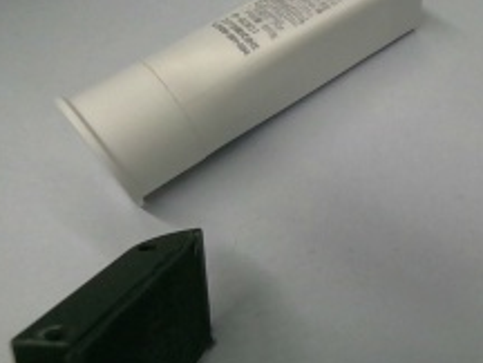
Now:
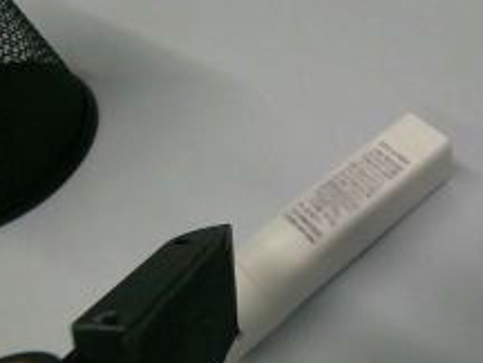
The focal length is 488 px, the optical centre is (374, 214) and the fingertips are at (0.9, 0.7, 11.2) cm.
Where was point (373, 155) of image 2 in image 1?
out of view
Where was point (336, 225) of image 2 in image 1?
[277, 38]
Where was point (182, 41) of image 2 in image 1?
out of view
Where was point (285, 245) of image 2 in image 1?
[213, 55]
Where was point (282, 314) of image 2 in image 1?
[205, 151]
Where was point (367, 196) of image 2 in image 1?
[318, 11]
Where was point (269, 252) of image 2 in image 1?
[190, 59]
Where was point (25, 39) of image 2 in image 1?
out of view
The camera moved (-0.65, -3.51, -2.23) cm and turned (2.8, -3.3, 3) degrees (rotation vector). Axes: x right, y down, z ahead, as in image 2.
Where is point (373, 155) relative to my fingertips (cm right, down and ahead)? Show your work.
Same point in image 1: out of view, so can't triangulate
Depth ~ 14.3 cm
Right of the camera = (x - centre x) * depth / focal length = (373 - 374) * 14.3 / 488 = 0.0 cm
Down from the camera = (y - centre y) * depth / focal length = (155 - 214) * 14.3 / 488 = -1.7 cm
From the fingertips = (right, down, depth) - fingertips = (0.0, -1.7, 14.3) - (0.9, 0.7, 11.2) = (-0.9, -2.4, 3.1) cm
Would the fingertips close on that exact spot? no
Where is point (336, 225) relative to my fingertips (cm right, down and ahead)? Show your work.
Same point in image 1: (277, 38)
Lens distortion: small
Without the rotation = (277, 38) rotated by (-2.8, 3.3, -3) degrees = (299, 71)
Parallax in y = 71 - 225 = -154 px
Pixels from centre = 71 - 214 = -143 px
Depth = (focal length * move down - pixels from centre * move ahead) / parallax = (488 * (-3.51) - (-143) * (-2.23)) / (-154) = (-1712.88 - 318.89) / (-154) = -2031.77 / (-154) = 13.2 cm
Right of the camera = (x - centre x) * depth / focal length = (336 - 374) * 13.2 / 488 = -1.0 cm
Down from the camera = (y - centre y) * depth / focal length = (225 - 214) * 13.2 / 488 = 0.3 cm
From the fingertips = (right, down, depth) - fingertips = (-1.0, 0.3, 13.2) - (0.9, 0.7, 11.2) = (-1.9, -0.4, 2.0) cm
Would the fingertips close on that exact spot? no
